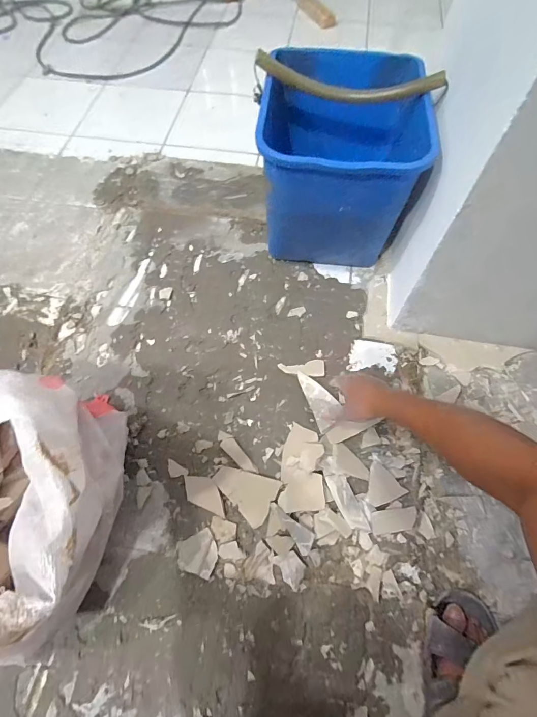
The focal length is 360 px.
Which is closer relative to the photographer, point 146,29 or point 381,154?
point 381,154

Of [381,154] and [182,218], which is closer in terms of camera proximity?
[381,154]

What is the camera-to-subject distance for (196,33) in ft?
4.630

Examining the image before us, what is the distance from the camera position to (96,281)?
86.5cm

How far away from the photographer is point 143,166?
1.053m

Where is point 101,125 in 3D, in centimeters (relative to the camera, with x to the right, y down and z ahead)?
(-52.9, -73.6, 113.9)

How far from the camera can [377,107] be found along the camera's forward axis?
0.753 metres

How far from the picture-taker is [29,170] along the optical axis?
104.3 centimetres

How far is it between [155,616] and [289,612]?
0.211m

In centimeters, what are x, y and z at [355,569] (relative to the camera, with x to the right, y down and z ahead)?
(14.5, 34.9, 59.8)

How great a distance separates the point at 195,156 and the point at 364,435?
943 millimetres

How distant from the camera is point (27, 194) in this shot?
99.9cm

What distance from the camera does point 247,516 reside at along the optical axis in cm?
62.9

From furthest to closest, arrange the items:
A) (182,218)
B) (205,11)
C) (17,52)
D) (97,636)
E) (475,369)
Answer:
(205,11) > (17,52) > (182,218) > (475,369) > (97,636)

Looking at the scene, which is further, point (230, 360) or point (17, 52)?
point (17, 52)

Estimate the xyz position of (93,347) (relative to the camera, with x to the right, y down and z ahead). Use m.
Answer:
(-0.383, -0.024, 0.789)

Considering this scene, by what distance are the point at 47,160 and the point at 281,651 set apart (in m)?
1.335

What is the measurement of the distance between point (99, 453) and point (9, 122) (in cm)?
122.0

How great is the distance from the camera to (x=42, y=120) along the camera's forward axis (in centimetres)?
114.7

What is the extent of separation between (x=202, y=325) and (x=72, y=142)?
79.3 cm

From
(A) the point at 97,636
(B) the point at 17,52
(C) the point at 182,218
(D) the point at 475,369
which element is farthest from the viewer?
(B) the point at 17,52

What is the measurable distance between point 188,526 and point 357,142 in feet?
2.894

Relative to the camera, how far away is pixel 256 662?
546 mm
